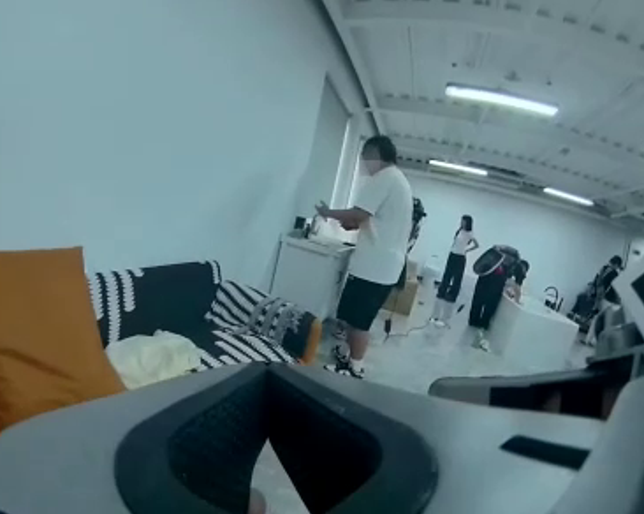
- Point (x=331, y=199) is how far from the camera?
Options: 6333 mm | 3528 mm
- 3528 mm
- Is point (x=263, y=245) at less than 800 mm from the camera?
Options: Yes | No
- No
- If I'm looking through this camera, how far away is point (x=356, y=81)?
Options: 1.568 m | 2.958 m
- 2.958 m
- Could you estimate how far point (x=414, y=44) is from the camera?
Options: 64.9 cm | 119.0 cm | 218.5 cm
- 218.5 cm
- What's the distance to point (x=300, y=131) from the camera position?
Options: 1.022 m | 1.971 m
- 1.971 m
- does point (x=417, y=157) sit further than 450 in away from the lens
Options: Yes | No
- No
